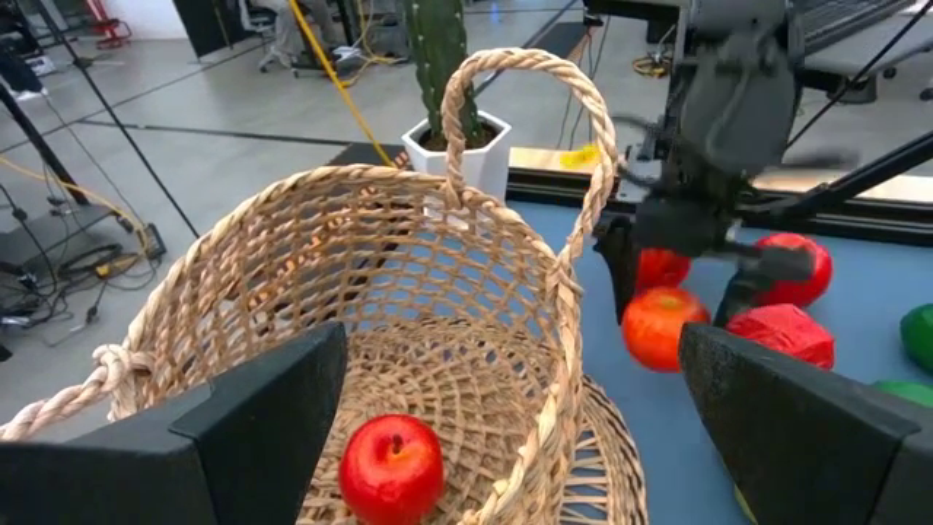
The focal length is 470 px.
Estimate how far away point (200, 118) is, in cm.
377.1
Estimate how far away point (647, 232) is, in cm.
33.8
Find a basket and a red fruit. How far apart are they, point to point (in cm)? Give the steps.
Basket: at (341, 248), depth: about 42.0 cm
Red fruit: at (389, 476), depth: about 32.2 cm
Difference in the image plane: about 17.0 cm
Depth difference = 42.0 - 32.2 = 9.8 cm
Straight-line distance = sqrt(difference in the image plane^2 + depth difference^2) = sqrt(17.0^2 + 9.8^2) = 19.6 cm
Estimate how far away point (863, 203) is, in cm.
62.1
